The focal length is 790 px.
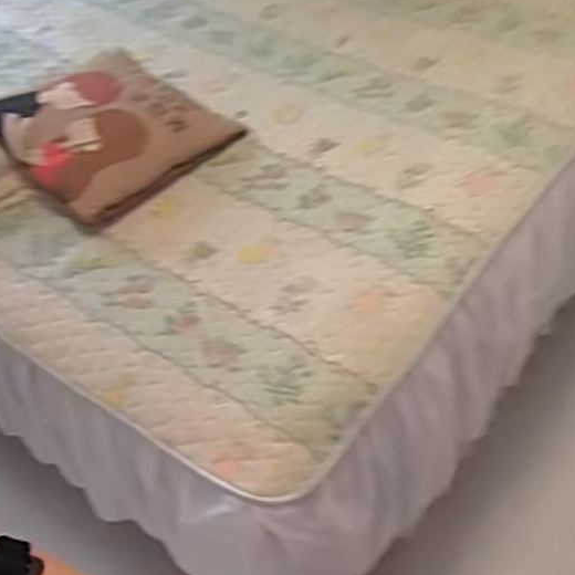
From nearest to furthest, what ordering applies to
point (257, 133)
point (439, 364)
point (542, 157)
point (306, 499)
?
point (306, 499)
point (439, 364)
point (542, 157)
point (257, 133)

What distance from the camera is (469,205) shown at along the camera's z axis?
4.335 ft

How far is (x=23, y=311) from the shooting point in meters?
1.254

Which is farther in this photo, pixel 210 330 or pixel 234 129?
pixel 234 129

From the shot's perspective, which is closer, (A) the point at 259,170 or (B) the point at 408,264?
(B) the point at 408,264

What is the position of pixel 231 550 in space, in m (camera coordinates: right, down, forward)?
(-0.077, 0.361, 1.082)

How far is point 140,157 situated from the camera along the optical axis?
52.41 inches

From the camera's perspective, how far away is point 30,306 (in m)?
1.258

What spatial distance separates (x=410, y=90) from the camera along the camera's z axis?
1.552 m

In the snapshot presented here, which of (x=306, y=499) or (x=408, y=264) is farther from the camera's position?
(x=408, y=264)

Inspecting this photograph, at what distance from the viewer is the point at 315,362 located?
112.3 cm

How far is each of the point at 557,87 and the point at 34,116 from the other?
954mm

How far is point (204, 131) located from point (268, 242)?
0.952 feet

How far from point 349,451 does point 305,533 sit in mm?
122

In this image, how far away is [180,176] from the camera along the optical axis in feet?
4.577

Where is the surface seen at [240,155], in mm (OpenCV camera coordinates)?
(-85, -239, 1452)

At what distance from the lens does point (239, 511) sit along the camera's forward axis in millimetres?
1033

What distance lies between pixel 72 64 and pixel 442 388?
1.013 meters

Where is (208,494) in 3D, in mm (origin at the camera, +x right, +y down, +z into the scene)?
(-106, 278, 1062)

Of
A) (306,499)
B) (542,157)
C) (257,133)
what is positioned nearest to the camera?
(306,499)

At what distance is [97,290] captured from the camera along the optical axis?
1.251 m

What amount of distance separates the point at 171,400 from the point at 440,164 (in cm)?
63.4

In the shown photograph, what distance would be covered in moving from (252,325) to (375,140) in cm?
48.6
